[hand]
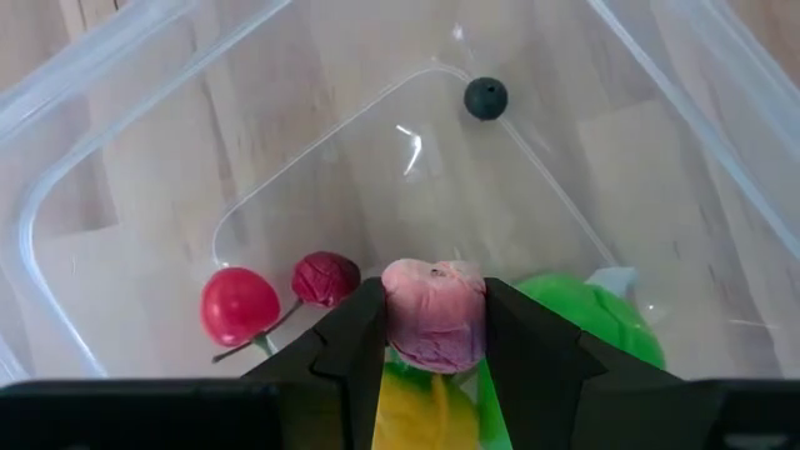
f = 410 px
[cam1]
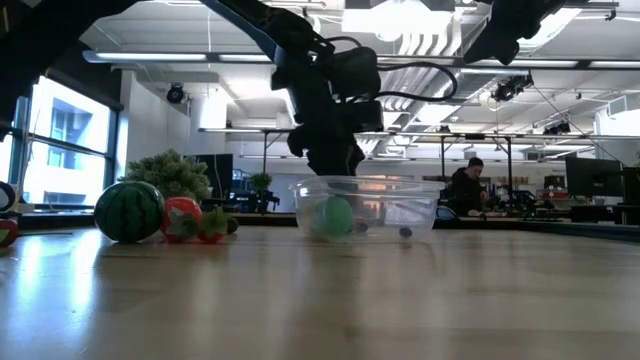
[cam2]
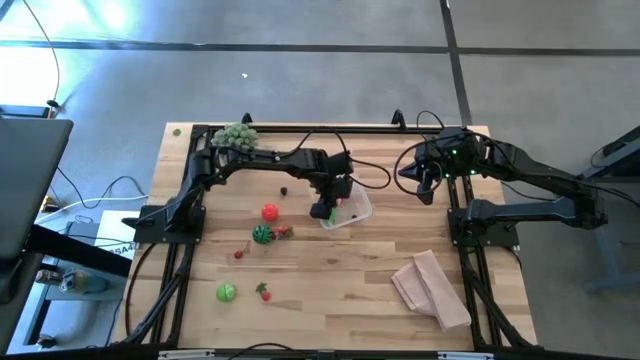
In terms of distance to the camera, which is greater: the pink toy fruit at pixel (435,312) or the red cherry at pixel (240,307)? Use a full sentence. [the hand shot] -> Depth comparison of the pink toy fruit at pixel (435,312) and the red cherry at pixel (240,307): the farther is the red cherry.
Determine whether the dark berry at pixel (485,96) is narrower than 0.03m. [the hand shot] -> yes
